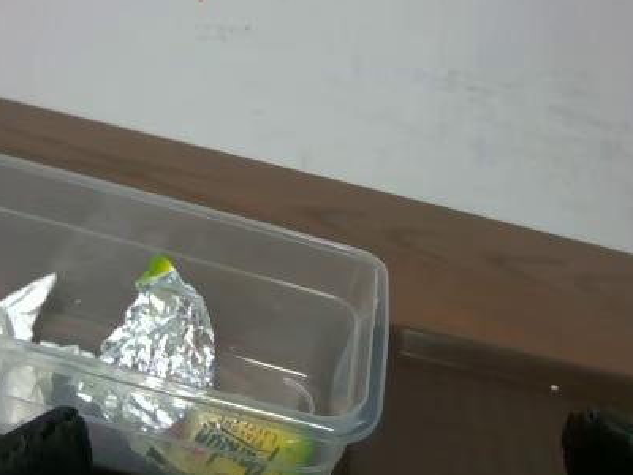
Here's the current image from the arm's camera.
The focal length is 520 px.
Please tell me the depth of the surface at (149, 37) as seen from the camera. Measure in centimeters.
58.1 cm or so.
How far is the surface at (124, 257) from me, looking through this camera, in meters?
0.308 m.
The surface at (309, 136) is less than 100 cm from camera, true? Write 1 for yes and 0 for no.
1
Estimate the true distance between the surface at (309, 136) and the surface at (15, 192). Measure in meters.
I get 0.360 m.
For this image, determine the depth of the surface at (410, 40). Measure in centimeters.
About 54.8 cm.
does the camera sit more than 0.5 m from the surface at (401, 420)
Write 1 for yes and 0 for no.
0
